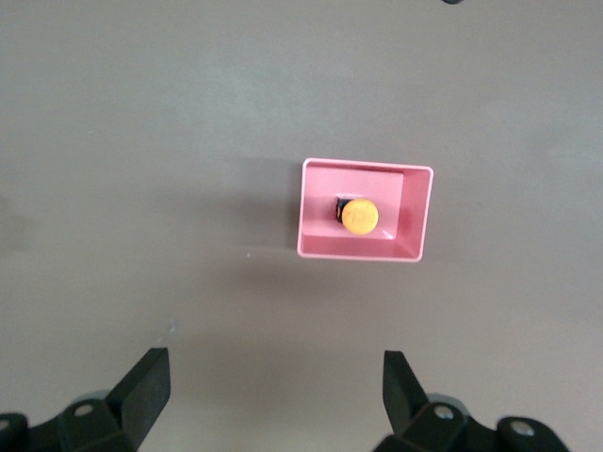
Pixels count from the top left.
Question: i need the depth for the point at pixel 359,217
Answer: About 39cm

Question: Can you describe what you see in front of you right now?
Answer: I'm looking down at a smooth, plain grey surface with a small rectangular pink container on it. Inside the container is a round yellow object with something black beside it. My two black gripper fingers show at the bottom of the view, and a bit of something dark is cut off at the top edge.

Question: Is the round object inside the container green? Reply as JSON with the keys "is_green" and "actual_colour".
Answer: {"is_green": false, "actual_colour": "yellow"}

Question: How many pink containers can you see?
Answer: Just one

